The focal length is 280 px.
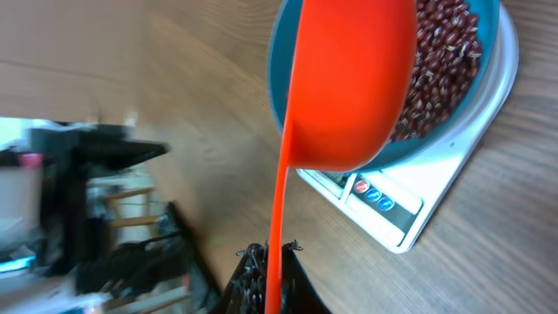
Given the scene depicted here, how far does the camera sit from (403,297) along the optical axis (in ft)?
0.874

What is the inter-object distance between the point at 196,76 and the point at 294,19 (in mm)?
392

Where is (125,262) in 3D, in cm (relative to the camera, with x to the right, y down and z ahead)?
(-12.5, 8.9, 23.4)

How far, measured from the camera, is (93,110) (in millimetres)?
887

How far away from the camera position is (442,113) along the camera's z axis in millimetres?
193

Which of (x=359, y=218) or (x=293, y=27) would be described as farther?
(x=359, y=218)

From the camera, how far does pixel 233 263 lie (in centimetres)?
48.6

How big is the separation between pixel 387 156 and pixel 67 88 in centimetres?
93.9

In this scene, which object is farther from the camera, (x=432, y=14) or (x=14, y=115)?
(x=14, y=115)

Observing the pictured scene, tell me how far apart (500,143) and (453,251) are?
0.095m

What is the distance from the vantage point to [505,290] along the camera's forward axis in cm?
20.9

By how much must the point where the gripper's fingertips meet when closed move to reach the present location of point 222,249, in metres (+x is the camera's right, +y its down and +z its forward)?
(-0.098, 0.137, 0.419)

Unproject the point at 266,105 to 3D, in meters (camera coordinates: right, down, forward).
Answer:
(-0.015, -0.073, 0.417)

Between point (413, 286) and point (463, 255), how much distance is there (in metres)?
0.056

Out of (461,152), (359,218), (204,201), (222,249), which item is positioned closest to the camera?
(461,152)

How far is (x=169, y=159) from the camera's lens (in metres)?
0.697

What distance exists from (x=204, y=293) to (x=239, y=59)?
0.421 metres

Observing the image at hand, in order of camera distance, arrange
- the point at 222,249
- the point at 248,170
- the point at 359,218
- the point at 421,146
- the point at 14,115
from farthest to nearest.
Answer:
1. the point at 14,115
2. the point at 222,249
3. the point at 248,170
4. the point at 359,218
5. the point at 421,146

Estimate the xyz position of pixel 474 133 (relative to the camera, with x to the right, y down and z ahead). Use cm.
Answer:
(14.3, -1.6, 20.2)

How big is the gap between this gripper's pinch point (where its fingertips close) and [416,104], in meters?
0.167

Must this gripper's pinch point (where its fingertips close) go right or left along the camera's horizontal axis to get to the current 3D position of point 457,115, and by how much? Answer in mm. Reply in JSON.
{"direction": "right", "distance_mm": 119}

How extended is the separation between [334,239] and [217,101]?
0.328 m

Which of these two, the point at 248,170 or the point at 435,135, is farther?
the point at 248,170

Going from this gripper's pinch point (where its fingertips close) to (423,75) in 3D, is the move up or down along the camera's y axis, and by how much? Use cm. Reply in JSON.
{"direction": "up", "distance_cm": 9.2}

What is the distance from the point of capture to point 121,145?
0.267m

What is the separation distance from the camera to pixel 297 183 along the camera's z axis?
1.214 ft

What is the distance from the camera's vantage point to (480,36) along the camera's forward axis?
0.572ft
